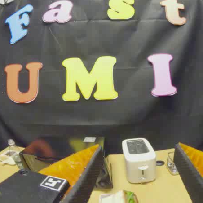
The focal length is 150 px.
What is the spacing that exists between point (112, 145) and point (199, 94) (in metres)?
0.725

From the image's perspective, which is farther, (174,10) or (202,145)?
(202,145)

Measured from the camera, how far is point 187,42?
31.02 inches

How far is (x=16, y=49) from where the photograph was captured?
2.869 ft

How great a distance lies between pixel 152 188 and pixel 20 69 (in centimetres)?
109.3

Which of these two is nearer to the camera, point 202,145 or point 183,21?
point 183,21

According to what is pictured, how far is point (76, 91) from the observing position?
929 millimetres

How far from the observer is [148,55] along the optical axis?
34.18 inches

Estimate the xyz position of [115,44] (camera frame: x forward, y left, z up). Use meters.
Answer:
(0.886, -0.081, 0.424)

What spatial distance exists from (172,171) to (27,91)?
3.331 ft

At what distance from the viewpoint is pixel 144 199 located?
1.382 ft

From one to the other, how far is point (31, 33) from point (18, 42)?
12.7cm

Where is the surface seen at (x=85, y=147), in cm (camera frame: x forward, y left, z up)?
(57.6, 7.2, -21.2)

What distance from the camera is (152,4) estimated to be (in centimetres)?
80.2

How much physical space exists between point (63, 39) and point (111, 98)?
0.557 meters

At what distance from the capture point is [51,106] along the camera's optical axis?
3.049ft

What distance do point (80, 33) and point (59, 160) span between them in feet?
2.785

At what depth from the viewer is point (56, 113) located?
3.056 ft

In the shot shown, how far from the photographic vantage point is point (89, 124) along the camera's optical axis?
0.912m

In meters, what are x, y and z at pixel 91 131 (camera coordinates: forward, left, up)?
(0.913, 0.069, -0.218)
